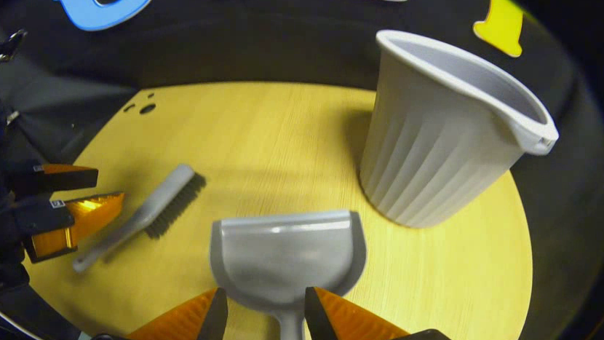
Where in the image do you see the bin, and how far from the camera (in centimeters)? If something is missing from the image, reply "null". (441, 137), 17.1 centimetres
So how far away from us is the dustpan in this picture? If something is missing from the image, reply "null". 26.7 centimetres.
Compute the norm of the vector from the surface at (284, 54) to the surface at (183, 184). 38.9 centimetres.
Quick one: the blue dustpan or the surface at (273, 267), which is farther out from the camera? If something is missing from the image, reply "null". null
